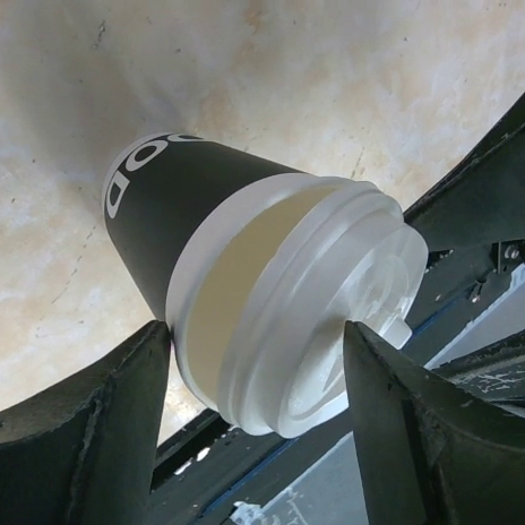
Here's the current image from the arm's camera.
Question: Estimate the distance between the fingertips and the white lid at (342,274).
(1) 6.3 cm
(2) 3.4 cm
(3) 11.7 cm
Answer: (2) 3.4 cm

